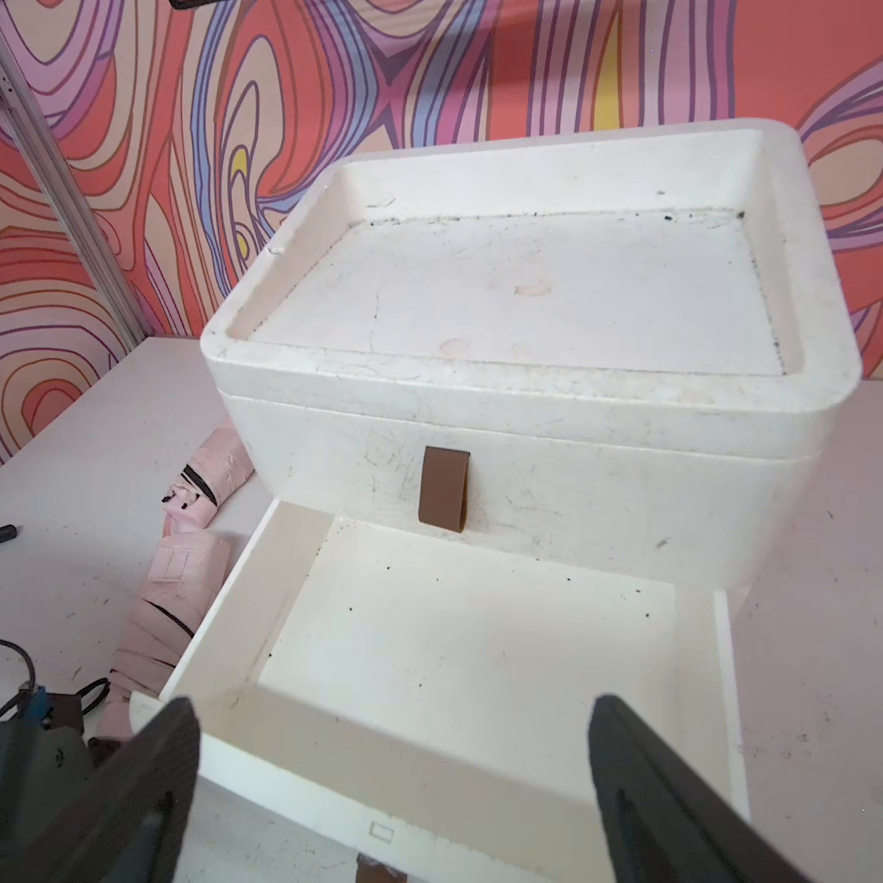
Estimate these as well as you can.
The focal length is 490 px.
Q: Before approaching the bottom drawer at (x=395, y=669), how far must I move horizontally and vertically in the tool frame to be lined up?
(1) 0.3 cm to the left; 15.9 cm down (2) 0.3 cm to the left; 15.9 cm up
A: (1) 0.3 cm to the left; 15.9 cm down
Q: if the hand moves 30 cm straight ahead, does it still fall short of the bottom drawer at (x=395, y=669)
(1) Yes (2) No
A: (2) No
